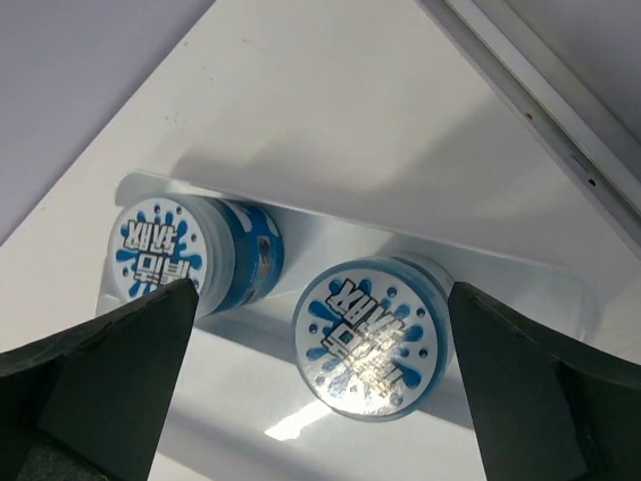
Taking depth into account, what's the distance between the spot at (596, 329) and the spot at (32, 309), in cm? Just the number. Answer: 38.4
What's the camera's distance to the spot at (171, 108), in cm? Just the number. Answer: 29.6
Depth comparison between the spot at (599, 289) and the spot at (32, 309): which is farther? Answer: spot at (32, 309)
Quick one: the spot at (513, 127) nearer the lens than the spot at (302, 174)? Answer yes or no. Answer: Yes.
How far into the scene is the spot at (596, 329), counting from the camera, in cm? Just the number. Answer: 20.1
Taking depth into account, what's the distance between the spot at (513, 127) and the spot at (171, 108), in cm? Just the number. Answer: 21.3
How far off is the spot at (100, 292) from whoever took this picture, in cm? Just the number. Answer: 27.7
